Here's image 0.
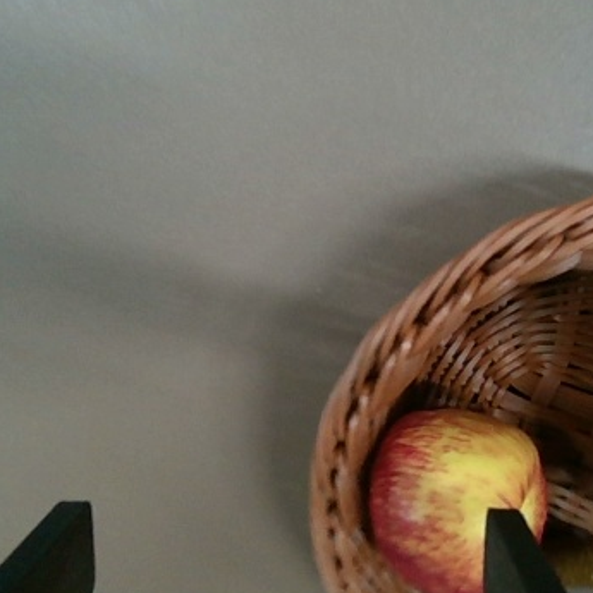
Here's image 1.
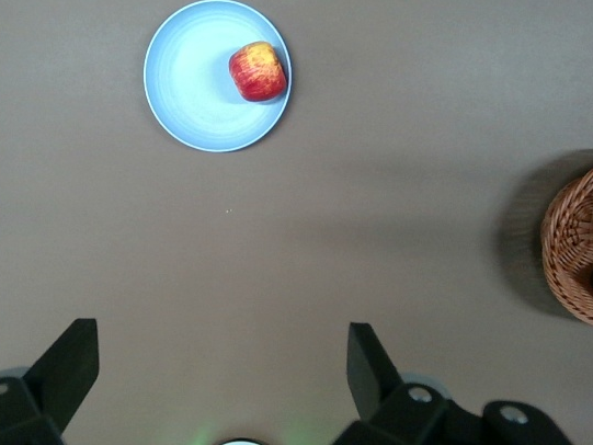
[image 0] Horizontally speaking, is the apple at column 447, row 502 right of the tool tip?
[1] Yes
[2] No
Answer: 1
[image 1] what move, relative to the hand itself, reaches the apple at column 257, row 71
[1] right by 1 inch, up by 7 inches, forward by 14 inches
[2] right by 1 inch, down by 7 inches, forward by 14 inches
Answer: 1
